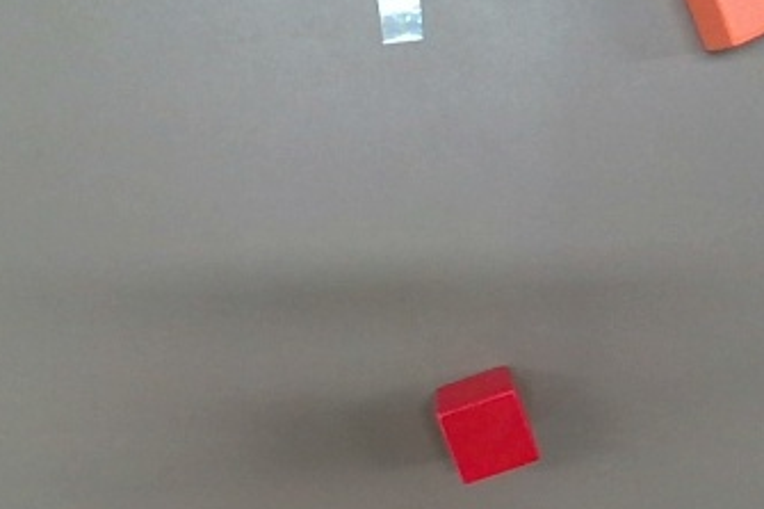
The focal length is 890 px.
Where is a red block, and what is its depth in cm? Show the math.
Position in the image: (480, 407)
Endpoints: (468, 377), (501, 472)
Size in the image = √((501 - 468)² + (472 - 377)²) = 101 px
True size ≈ 6.1 cm
Distance = focal length × true size / size in the image = 890 × 6.1 / 101 = 53.8 cm
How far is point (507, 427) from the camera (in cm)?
52.1
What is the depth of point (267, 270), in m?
0.55
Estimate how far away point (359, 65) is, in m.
0.52
